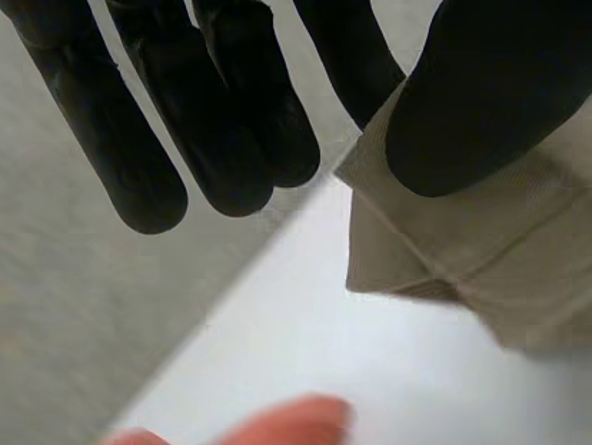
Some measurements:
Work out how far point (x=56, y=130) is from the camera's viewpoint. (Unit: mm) Depth: 602 millimeters.
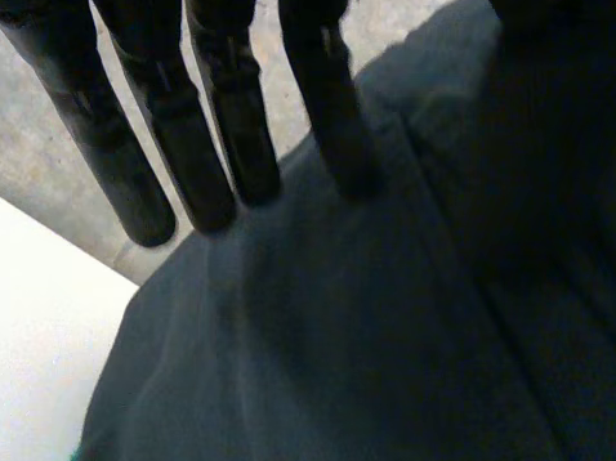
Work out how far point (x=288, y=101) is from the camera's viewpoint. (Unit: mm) Depth: 509 millimeters.
